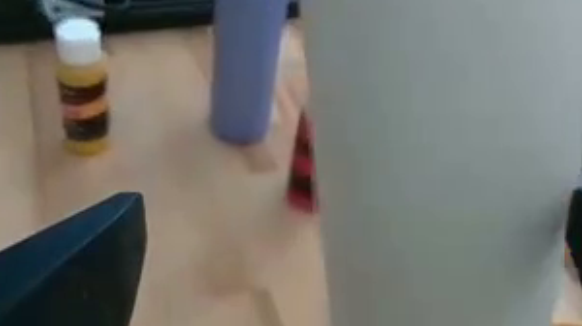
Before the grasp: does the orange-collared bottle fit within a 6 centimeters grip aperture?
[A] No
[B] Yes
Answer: [B] Yes
